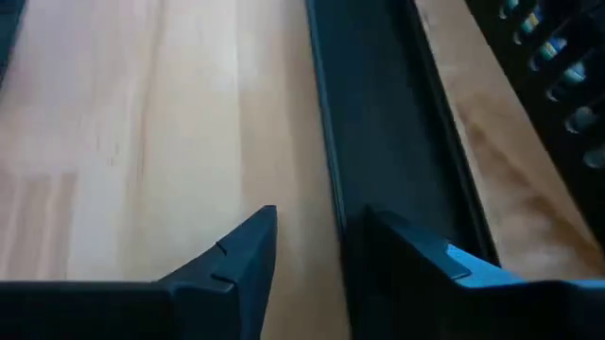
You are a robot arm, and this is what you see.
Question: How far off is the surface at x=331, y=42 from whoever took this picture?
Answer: 135 mm

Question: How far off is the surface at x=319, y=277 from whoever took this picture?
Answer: 100 mm

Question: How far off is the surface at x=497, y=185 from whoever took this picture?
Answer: 115 mm

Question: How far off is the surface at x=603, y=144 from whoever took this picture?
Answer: 104 mm

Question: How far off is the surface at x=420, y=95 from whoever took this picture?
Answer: 129 mm

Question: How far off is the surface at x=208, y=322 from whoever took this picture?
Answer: 44 mm

